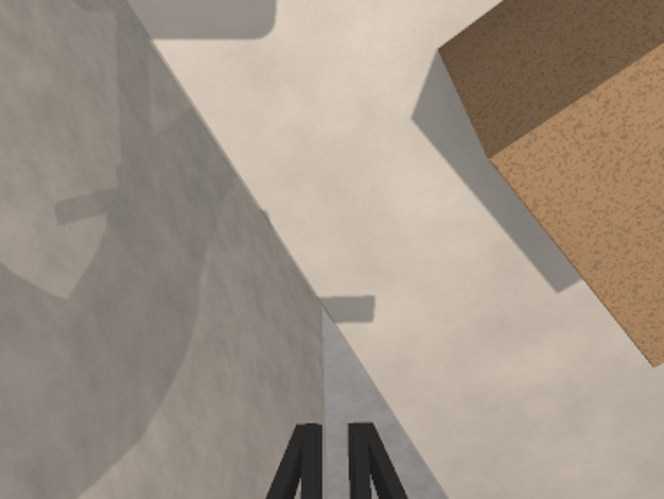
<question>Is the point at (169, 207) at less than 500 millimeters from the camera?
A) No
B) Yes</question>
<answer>A</answer>
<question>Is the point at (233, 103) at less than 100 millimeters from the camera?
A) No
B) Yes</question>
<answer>A</answer>
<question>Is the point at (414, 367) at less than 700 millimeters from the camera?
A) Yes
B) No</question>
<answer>A</answer>
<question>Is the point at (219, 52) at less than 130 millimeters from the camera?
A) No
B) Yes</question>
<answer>A</answer>
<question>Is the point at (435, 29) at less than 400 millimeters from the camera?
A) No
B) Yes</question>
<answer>B</answer>
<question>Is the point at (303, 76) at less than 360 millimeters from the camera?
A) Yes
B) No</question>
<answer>A</answer>
